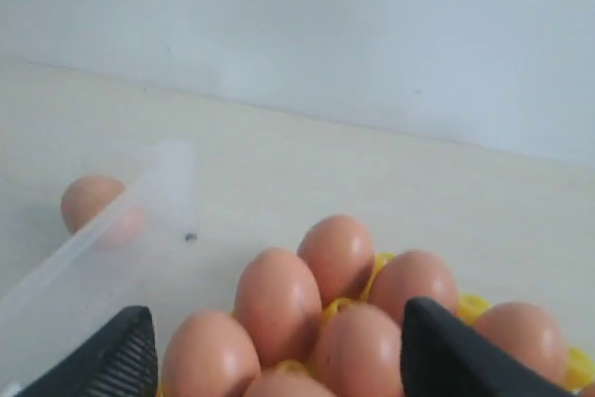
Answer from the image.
Prompt: Left or right of the claw is the tray near 473,304? Use a full sentence.
Response: The side of the gripper that the tray near 473,304 is on is the right.

Prompt: How far in front of the tool tip does the tray near 473,304 sit along the gripper's pointing direction, ignoring sideways offset? Round it. Use a full sentence.
Response: Looking down the gripper's axis, the fingertips are behind the tray near 473,304 by 12 cm.

